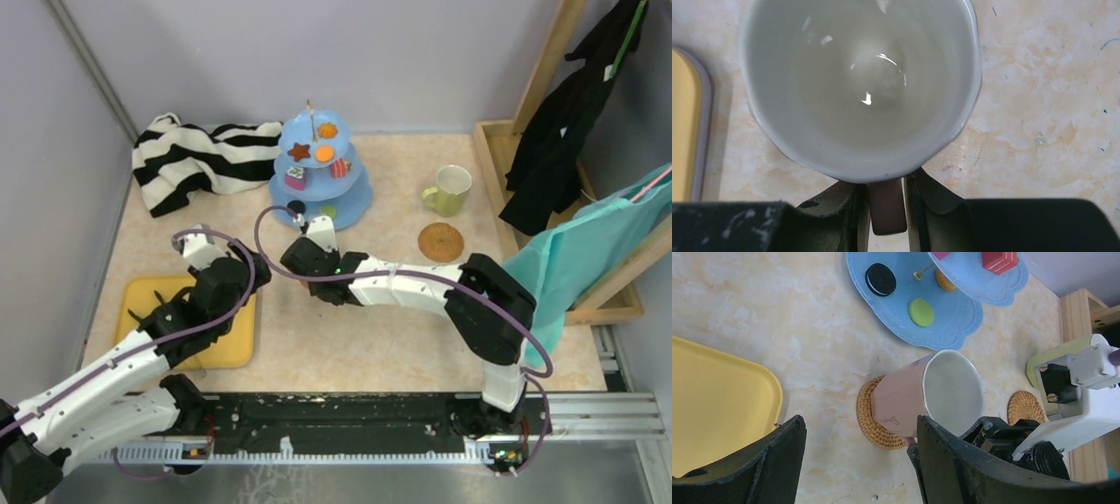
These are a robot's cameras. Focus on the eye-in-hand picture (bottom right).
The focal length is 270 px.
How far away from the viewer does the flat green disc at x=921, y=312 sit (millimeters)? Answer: ~403 millimeters.
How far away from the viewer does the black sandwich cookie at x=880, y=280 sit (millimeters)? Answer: ~376 millimeters.
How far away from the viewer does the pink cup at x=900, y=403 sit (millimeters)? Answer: ~261 millimeters.
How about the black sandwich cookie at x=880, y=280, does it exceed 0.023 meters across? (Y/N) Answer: Y.
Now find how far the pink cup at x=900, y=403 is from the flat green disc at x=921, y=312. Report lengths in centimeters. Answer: ~19.9 centimeters.
